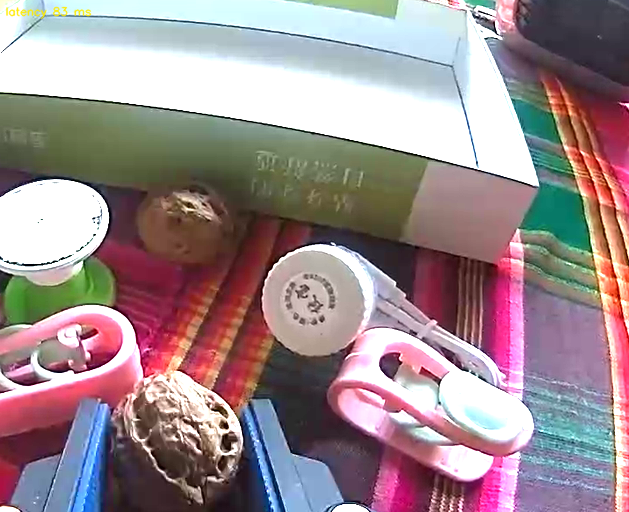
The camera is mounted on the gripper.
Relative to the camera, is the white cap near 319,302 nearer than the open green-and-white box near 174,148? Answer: yes
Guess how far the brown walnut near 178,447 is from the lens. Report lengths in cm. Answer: 9.6 cm, roughly.
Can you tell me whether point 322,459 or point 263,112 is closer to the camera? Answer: I'd say point 322,459.
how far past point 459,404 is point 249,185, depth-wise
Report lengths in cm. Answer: Approximately 5.3 cm.
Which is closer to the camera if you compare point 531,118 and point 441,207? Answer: I'd say point 441,207.
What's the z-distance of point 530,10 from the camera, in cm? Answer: Its depth is about 28.9 cm.
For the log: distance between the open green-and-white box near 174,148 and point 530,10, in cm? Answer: 24.9 cm or so.
